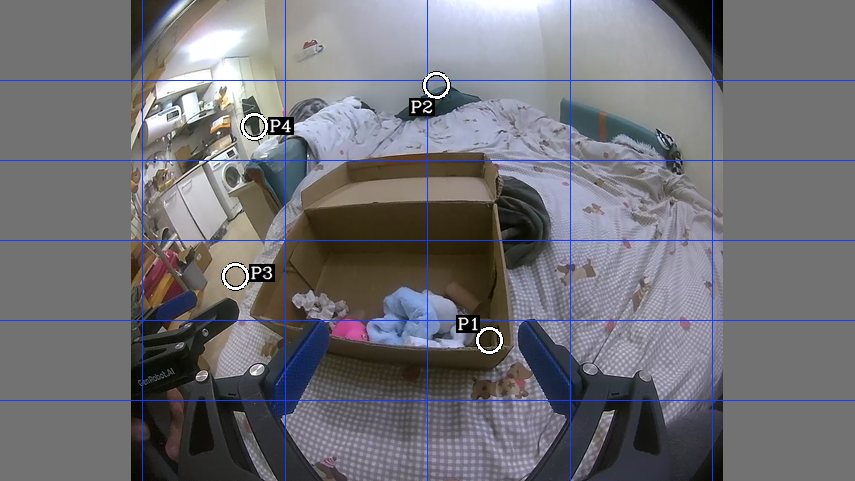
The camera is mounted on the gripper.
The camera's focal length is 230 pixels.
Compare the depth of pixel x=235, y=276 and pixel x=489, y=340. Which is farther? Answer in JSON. {"value": "pixel x=235, y=276"}
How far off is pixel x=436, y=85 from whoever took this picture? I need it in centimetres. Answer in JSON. {"value_cm": 128.5}
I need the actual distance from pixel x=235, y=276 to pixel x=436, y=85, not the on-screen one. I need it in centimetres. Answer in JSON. {"value_cm": 200.3}
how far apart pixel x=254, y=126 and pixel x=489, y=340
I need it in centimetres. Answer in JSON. {"value_cm": 366.7}
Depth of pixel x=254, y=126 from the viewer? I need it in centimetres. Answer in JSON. {"value_cm": 213.0}
